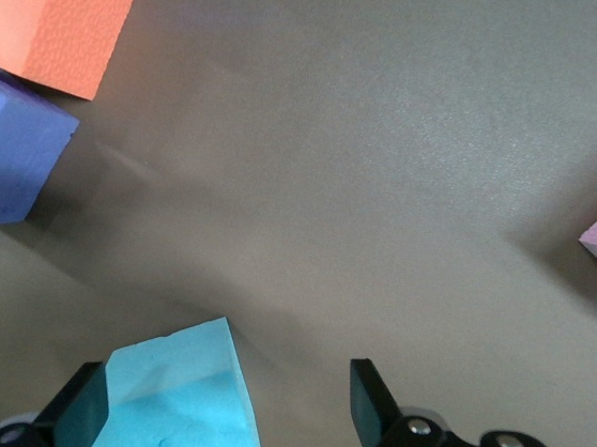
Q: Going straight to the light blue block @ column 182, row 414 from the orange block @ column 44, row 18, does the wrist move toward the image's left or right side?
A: right
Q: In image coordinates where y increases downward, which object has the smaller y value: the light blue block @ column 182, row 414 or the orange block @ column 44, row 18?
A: the orange block
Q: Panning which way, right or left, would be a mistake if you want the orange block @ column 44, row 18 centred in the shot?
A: right
